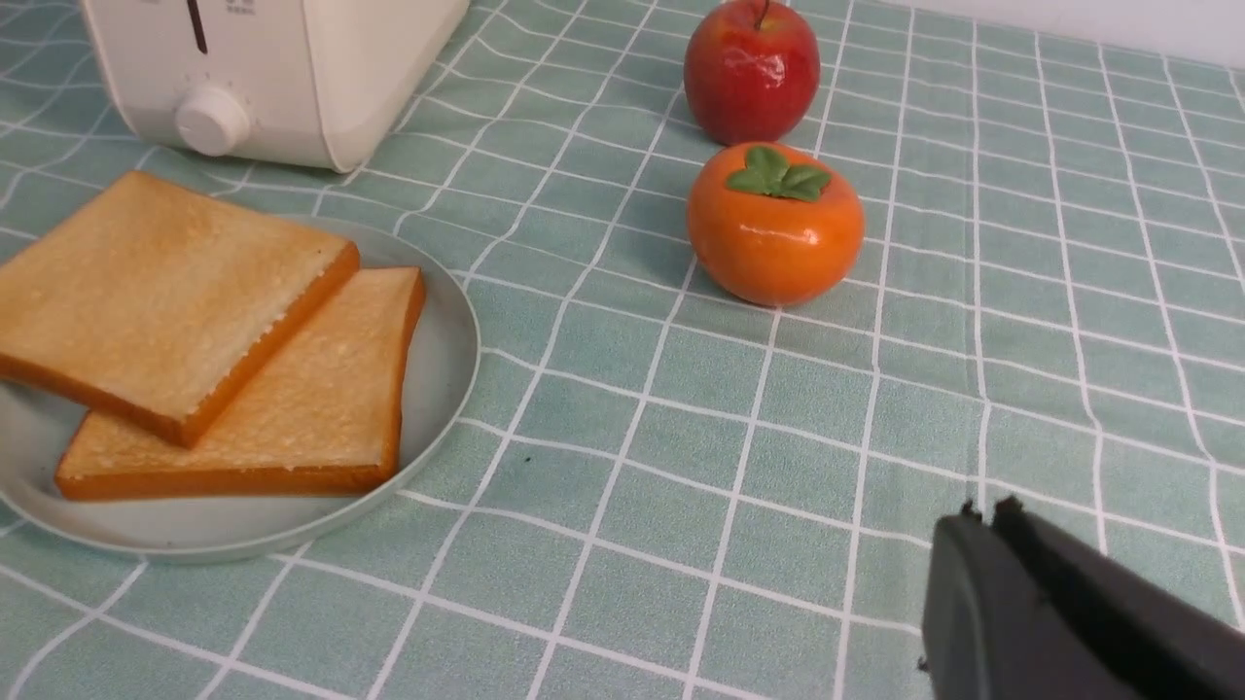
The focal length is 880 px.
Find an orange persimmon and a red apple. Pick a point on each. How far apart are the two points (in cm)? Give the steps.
Orange persimmon: at (774, 226), depth ≈ 39.6 cm
Red apple: at (752, 70), depth ≈ 49.1 cm
Difference in the image plane ≈ 10.1 cm
Depth difference = 49.1 - 39.6 = 9.5 cm
Total distance = sqrt(difference in the image plane^2 + depth difference^2) = sqrt(10.1^2 + 9.5^2) = 13.9 cm
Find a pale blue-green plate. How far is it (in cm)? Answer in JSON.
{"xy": [443, 361], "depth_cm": 38.6}
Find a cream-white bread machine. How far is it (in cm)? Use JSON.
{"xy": [283, 68], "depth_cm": 41.8}
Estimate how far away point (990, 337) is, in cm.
43.0
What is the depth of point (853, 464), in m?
0.37
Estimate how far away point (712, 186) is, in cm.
41.2
